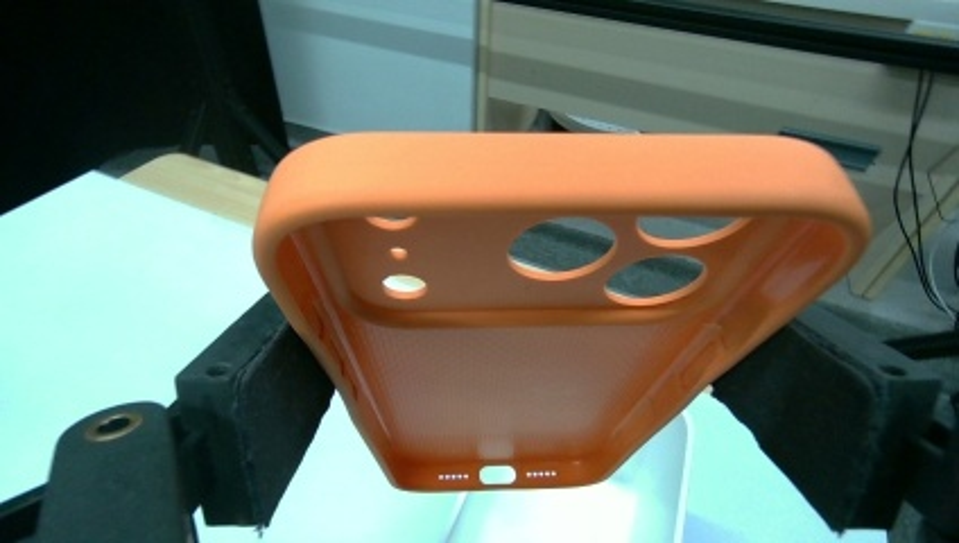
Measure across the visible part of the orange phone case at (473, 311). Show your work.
True size ≈ 6.9 cm
Opposite edges: (283, 311), (799, 311)
Apparent size = 799 - 283 = 516 px
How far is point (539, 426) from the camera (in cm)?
13.4
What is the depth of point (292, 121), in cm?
179.6
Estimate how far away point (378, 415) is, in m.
0.121
